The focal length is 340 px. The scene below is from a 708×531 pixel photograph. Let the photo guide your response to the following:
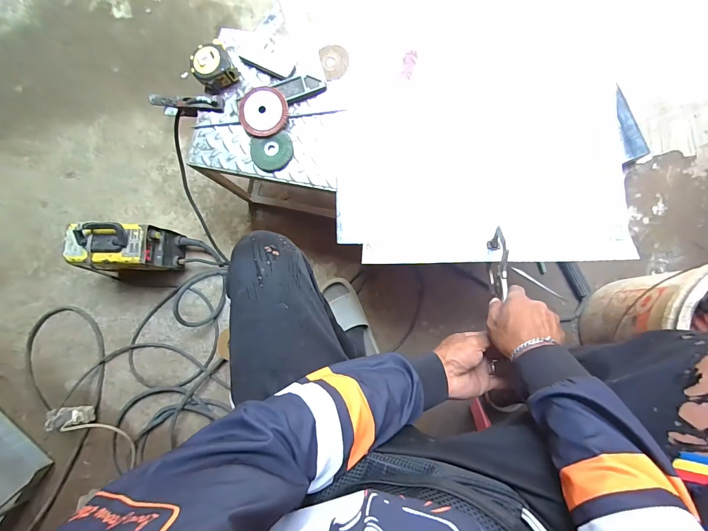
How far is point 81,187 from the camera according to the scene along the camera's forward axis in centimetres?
106.8

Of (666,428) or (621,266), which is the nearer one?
(666,428)

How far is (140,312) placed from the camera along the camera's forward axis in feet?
3.293

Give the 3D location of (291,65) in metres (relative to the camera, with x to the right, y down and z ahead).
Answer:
(-0.125, -0.402, 0.676)

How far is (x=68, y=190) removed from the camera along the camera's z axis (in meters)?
1.065

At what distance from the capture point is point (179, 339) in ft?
3.150

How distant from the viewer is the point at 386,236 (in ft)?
2.104

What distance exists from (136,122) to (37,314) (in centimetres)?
63.7

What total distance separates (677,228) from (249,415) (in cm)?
106.2

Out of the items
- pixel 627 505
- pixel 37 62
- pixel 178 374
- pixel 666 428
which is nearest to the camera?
pixel 627 505

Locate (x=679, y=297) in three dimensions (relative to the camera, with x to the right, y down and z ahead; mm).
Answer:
(510, 50, 528)

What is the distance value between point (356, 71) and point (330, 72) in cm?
5.2

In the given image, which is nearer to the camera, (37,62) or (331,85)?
(331,85)

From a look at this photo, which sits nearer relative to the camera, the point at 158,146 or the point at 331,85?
the point at 331,85

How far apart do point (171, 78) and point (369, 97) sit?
782 mm

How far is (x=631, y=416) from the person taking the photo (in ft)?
1.076

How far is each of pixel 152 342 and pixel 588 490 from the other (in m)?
1.013

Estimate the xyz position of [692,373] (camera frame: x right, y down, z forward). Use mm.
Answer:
(322, 103, 320)

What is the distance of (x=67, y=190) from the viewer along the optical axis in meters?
1.064

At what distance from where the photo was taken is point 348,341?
0.716 metres

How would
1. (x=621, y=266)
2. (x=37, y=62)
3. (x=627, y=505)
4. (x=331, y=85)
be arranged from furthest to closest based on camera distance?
(x=37, y=62)
(x=621, y=266)
(x=331, y=85)
(x=627, y=505)

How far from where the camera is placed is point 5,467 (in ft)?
2.962

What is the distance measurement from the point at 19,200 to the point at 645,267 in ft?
5.887
